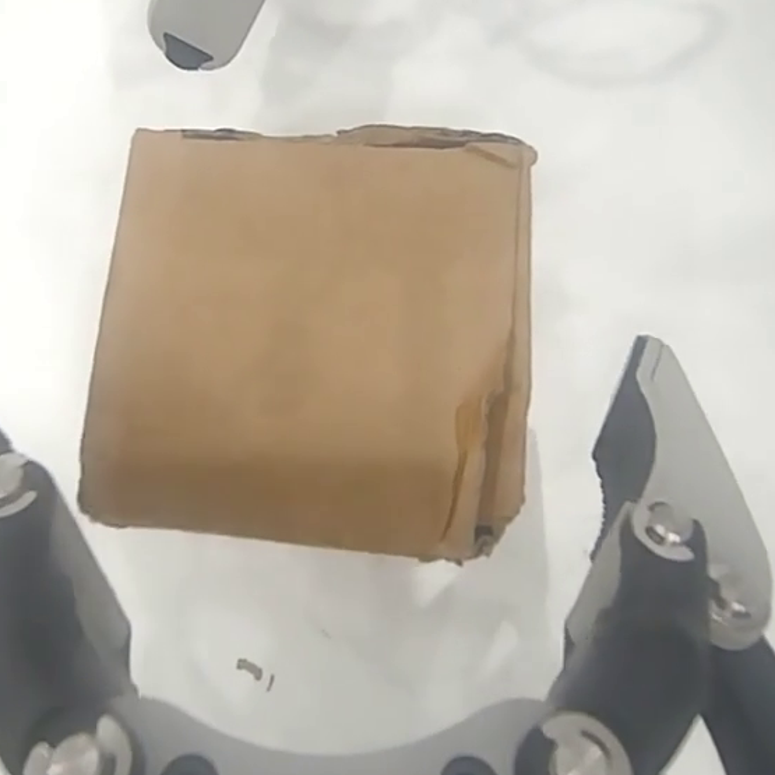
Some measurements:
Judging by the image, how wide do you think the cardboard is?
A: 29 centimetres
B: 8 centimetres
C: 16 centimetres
B
